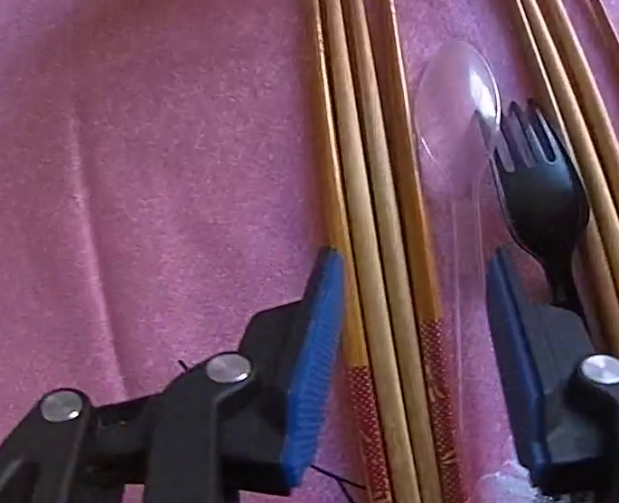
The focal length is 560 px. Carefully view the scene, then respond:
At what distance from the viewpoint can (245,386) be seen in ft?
0.271

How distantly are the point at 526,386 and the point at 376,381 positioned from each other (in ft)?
0.278

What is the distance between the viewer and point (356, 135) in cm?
17.3

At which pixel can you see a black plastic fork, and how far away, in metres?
[541,197], 0.155 metres

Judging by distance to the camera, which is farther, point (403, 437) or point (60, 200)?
point (60, 200)

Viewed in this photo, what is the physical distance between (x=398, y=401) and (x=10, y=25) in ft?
0.718

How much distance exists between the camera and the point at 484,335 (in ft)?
0.528

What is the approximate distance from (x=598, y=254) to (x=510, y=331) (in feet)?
0.268

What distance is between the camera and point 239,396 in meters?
0.082

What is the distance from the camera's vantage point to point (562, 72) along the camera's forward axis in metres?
0.163

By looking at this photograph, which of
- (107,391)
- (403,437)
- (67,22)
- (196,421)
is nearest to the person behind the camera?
(196,421)

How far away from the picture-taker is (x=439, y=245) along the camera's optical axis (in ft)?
0.546

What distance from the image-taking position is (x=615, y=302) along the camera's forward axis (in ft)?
0.495

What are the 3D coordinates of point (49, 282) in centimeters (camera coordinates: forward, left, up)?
(18.7, 9.5, -1.5)

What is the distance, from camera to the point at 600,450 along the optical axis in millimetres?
67

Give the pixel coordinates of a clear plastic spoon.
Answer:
[460, 116]

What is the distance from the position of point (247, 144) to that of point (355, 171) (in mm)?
38

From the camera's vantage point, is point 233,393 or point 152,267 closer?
point 233,393

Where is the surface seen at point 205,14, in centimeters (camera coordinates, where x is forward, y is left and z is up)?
(19.2, 4.1, 8.6)
